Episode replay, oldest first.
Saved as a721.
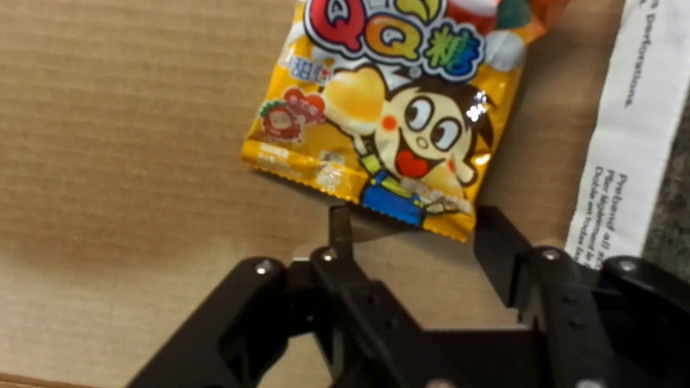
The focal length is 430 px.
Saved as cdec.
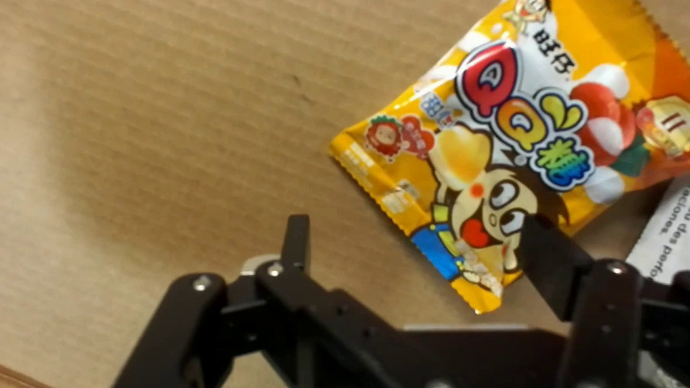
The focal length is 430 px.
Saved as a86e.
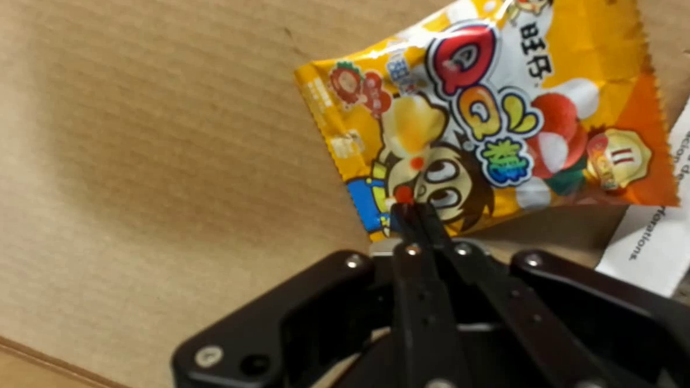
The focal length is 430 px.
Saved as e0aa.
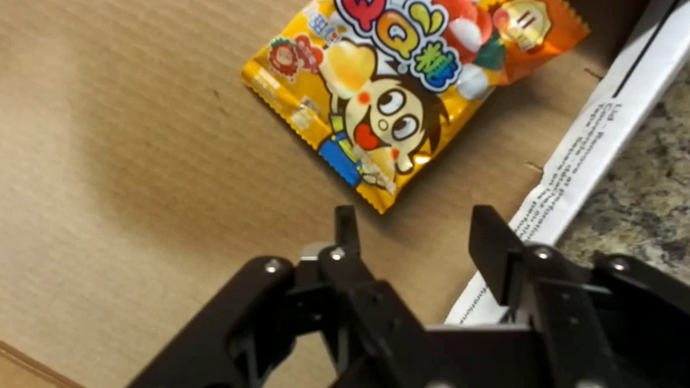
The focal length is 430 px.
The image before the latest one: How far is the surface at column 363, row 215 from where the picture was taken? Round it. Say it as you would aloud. Seven inches.
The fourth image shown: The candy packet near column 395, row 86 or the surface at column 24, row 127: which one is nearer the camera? The candy packet near column 395, row 86.
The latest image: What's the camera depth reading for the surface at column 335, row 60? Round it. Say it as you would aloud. Seven inches.
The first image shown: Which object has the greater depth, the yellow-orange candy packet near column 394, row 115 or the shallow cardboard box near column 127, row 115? The shallow cardboard box.
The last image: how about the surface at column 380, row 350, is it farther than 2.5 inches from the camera Yes.
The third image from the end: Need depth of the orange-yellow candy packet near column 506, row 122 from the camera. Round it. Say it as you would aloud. Six inches.
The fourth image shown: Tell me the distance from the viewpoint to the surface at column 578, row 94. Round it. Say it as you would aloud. Seven inches.
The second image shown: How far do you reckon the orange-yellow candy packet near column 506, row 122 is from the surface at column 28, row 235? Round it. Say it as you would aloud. Nine inches.
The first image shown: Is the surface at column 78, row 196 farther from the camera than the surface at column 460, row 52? Yes.
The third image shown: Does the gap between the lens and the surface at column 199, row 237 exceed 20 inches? No.
